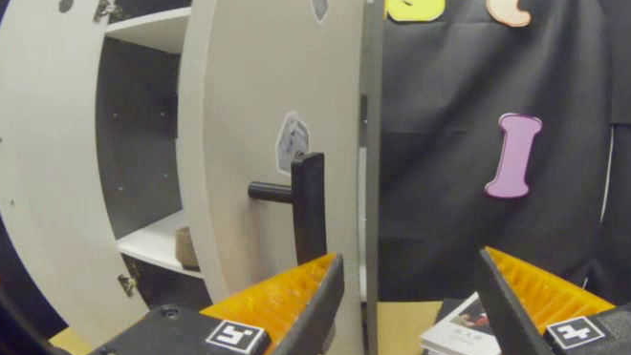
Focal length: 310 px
For the surface at (565, 246) versus the surface at (489, 299), the deeper object is the surface at (565, 246).
In this image, the surface at (419, 60) is behind the surface at (374, 143) by roughly 0.470 meters.
Seen from the camera, the surface at (383, 198) lies at a depth of 0.897 meters.
